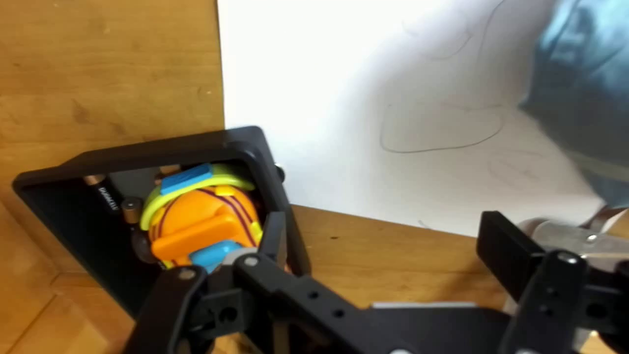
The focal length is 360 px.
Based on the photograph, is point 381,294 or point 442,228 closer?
point 442,228

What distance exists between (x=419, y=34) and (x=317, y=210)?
145 mm

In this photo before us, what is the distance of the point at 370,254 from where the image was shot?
30.3cm

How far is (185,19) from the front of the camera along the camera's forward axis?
0.200m

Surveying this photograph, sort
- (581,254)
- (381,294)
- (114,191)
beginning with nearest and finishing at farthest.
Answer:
(581,254)
(114,191)
(381,294)

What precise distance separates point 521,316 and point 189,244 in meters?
0.168

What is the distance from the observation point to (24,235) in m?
0.345

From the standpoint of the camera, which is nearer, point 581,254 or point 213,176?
point 213,176

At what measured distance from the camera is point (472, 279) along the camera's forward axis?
0.304 meters

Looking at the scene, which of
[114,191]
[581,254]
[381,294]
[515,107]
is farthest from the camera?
[381,294]

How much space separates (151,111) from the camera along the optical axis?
0.243 meters

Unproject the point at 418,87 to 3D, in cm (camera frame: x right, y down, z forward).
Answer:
(5.8, -5.2, 20.5)

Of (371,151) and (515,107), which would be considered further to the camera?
(371,151)

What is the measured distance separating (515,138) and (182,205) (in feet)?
0.657

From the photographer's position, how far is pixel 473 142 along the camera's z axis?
0.222 metres

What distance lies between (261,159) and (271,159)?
3.6 centimetres

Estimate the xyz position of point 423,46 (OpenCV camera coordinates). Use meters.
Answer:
(0.057, -0.070, 0.190)

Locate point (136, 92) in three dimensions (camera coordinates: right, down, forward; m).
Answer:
(-0.116, -0.057, 0.234)

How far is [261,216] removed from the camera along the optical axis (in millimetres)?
229

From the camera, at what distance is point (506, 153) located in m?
0.224

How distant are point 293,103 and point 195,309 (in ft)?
0.496

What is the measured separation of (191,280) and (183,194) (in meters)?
0.114

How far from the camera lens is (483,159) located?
9.02 inches
